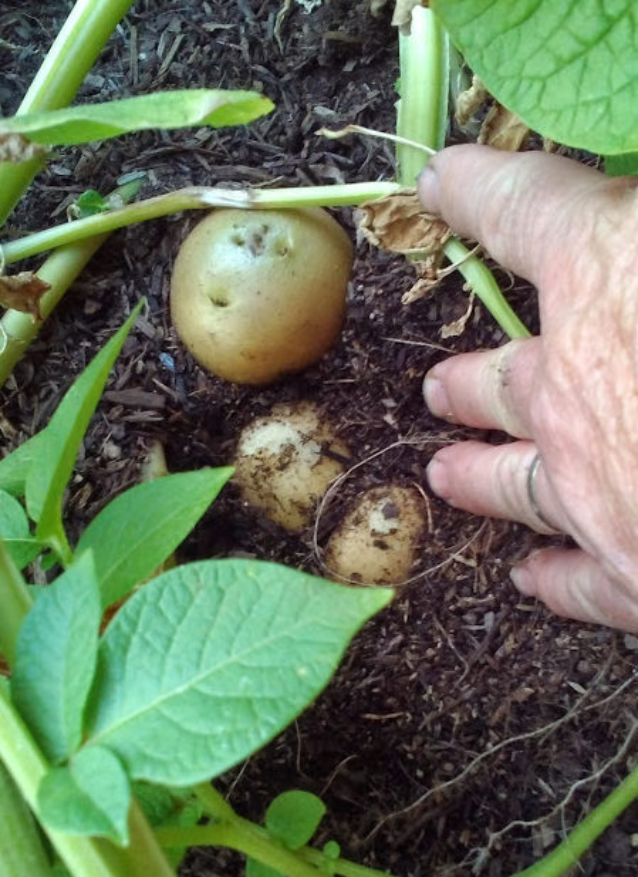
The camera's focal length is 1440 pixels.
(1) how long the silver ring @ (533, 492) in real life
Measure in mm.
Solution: 22 mm
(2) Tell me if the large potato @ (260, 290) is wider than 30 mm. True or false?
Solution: true
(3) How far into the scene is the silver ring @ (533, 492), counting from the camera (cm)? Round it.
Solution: 45 cm
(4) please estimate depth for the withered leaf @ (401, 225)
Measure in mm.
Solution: 476 mm
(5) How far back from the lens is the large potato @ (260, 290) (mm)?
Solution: 480 mm
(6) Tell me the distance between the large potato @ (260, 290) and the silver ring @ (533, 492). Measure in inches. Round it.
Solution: 4 in
